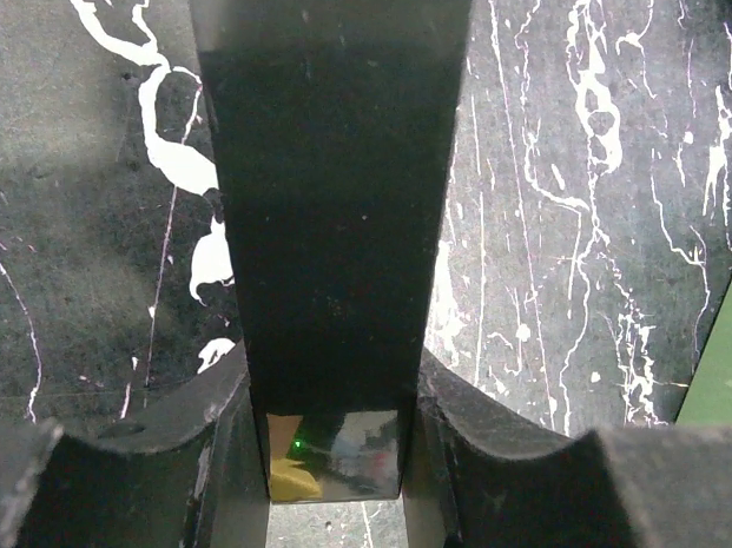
sensor-to-black bar located at (330, 218) distance: 75 millimeters.
